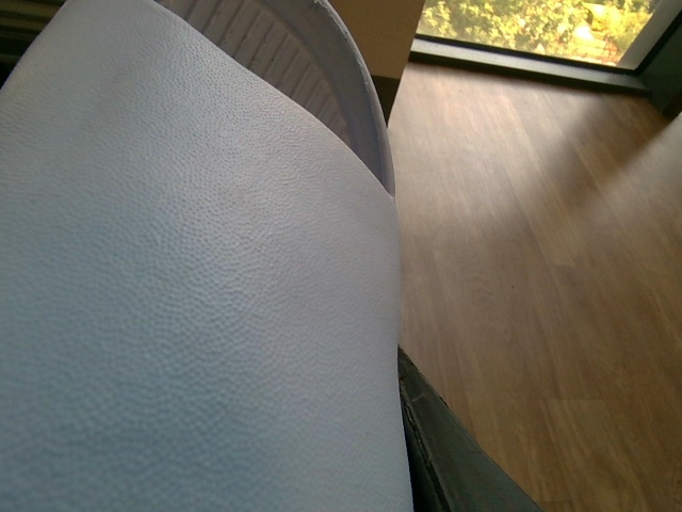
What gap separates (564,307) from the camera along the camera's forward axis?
72.5cm

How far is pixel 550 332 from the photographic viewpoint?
27.13 inches

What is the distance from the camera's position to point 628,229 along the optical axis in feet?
2.926

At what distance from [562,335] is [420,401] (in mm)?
716

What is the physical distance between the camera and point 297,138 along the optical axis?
7.2 cm

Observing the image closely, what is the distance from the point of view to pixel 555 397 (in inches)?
24.35

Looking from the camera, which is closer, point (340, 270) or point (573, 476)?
point (340, 270)

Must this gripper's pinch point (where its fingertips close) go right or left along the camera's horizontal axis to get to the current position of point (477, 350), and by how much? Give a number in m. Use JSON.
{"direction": "right", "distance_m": 0.198}

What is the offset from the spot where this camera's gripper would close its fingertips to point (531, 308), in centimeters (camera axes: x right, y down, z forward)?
(31.1, 5.8, 60.9)

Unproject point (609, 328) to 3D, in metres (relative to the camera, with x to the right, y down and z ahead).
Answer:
(0.458, 0.115, 0.720)

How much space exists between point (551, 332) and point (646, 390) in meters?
0.163

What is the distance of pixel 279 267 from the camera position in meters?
0.061

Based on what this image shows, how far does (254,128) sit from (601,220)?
3.293ft

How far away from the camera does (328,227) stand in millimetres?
69

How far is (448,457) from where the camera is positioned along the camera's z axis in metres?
0.063

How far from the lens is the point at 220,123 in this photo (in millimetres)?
66

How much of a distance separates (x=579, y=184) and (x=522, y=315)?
17.59 inches

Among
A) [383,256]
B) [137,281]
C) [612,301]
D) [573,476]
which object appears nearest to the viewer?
[137,281]

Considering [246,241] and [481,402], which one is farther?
[481,402]

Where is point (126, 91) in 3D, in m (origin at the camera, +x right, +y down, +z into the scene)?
(-0.033, -0.026, 0.066)

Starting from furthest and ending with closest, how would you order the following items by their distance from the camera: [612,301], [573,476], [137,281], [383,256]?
[612,301] > [573,476] > [383,256] > [137,281]

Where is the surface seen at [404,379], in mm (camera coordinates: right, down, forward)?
(11, 21, 75)

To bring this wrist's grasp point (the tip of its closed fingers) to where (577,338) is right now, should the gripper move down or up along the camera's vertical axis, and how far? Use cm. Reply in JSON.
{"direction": "down", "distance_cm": 10.5}

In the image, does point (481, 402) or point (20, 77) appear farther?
point (481, 402)

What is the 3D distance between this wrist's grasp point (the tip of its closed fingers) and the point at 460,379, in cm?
54.5

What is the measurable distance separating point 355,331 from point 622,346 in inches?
31.52

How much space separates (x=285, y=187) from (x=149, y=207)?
20 mm
